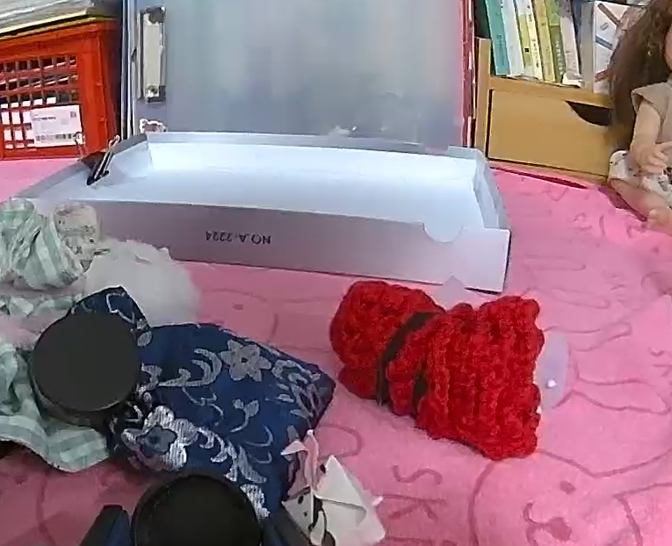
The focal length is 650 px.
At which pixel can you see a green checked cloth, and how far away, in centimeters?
(18, 300), 19.6 centimeters

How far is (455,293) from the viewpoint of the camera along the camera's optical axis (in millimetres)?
348

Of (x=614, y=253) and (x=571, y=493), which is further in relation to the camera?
(x=614, y=253)

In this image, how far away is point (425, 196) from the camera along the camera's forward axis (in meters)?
0.51

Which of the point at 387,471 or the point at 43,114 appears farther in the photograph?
the point at 43,114

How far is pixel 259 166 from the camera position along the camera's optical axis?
570 mm

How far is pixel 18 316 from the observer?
0.20 m

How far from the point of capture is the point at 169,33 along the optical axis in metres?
0.61

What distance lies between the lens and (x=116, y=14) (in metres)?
0.62

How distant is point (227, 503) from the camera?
0.15 meters

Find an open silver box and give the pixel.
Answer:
(291, 204)

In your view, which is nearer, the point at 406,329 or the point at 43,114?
the point at 406,329

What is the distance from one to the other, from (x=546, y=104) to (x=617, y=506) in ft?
1.65

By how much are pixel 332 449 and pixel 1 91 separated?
0.61m

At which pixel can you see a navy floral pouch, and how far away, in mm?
[212,379], 200 mm

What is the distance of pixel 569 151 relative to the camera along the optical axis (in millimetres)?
630

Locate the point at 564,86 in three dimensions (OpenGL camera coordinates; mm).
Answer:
(246, 199, -644)

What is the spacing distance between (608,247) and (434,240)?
0.600 ft

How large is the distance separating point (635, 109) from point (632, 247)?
0.18m

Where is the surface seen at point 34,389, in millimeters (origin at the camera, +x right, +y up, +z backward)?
(-90, -34, -179)
